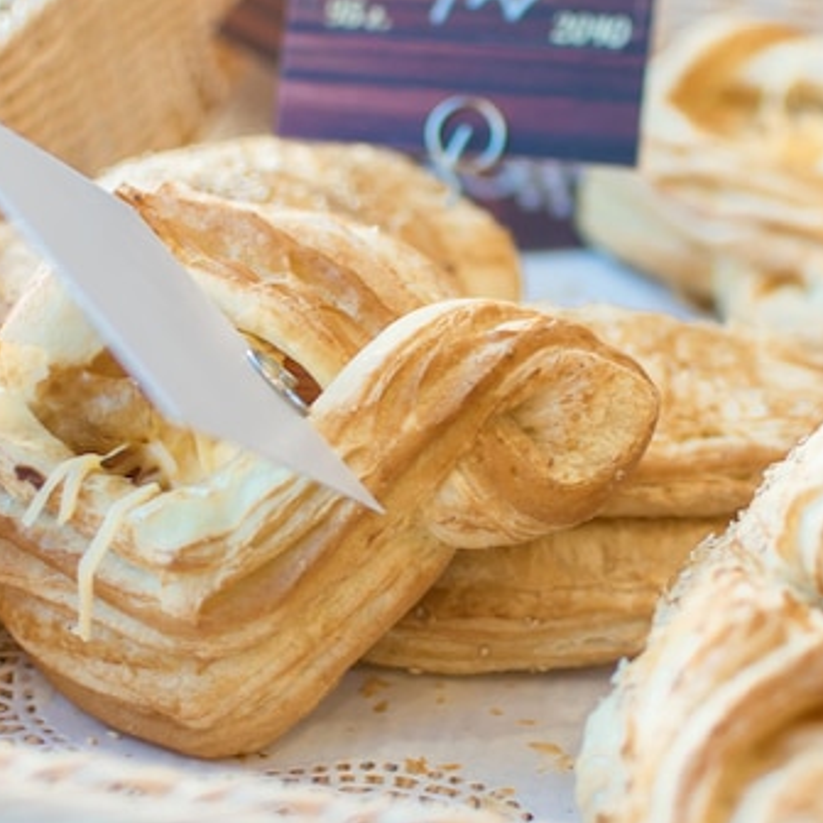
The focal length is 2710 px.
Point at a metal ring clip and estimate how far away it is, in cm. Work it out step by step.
Location: (461, 135)
Edge pixels: (444, 182), (481, 99)
Span in pixels = √((481 - 444)² + (182 - 99)²) = 91 px
Actual span ≈ 1.9 cm
Distance from the camera = focal length · actual span / span in pixels = 2710 · 1.9 / 91 = 56.6 cm
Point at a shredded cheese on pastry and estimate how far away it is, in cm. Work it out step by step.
Location: (104, 532)
Edge pixels: (86, 454), (86, 640)
Span in pixels = 640 - 454 = 186 px
Actual span ≈ 2.9 cm
Distance from the camera = focal length · actual span / span in pixels = 2710 · 2.9 / 186 = 42.3 cm
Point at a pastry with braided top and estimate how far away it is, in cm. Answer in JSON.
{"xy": [233, 527], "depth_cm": 41.6}
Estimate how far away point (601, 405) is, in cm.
44.4
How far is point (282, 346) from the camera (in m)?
0.43
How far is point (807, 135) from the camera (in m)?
0.62
